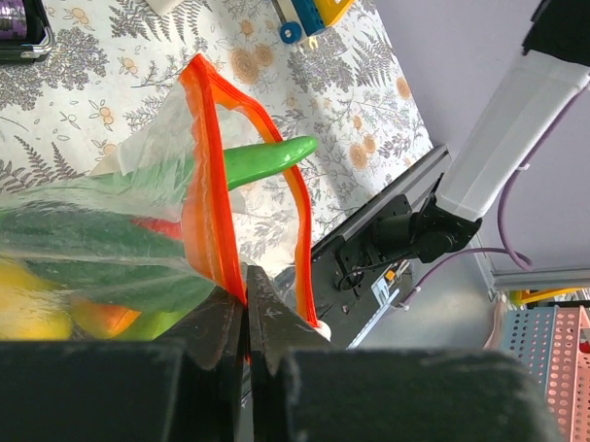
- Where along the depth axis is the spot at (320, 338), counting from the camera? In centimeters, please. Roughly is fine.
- Somewhere near 8 cm.
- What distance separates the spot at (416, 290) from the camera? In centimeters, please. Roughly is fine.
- About 66 cm from the camera.
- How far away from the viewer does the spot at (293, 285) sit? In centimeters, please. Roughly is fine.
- The spot at (293, 285) sits about 49 cm away.
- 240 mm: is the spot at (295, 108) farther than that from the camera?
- Yes
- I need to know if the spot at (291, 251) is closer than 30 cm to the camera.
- No
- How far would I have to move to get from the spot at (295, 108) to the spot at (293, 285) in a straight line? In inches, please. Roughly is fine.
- 9 in
